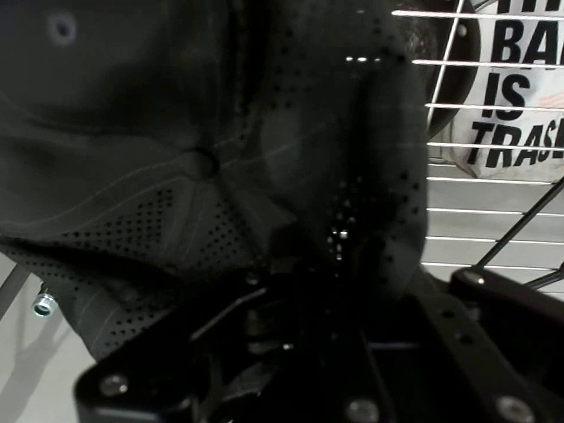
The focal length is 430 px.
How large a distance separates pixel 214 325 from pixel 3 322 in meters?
0.917

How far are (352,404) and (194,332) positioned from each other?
41mm

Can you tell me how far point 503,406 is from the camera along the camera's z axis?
7.1 cm

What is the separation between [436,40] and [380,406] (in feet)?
1.993

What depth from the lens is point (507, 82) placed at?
0.573 m

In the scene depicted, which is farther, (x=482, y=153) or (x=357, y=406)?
(x=482, y=153)

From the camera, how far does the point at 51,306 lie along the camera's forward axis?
0.394 meters

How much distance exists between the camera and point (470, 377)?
7.8cm

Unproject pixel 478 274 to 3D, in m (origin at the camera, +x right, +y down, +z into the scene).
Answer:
(0.056, 0.018, 0.126)

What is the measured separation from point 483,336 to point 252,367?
6.0 cm

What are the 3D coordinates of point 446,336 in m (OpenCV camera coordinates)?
(0.034, 0.026, 0.092)

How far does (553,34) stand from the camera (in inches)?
21.04

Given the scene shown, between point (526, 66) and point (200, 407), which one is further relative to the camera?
point (526, 66)

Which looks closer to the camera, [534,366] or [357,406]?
[357,406]

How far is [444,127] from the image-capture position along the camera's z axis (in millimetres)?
636

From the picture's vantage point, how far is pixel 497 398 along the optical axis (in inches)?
2.88

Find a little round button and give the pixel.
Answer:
[202,163]

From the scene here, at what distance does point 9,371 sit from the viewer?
733mm
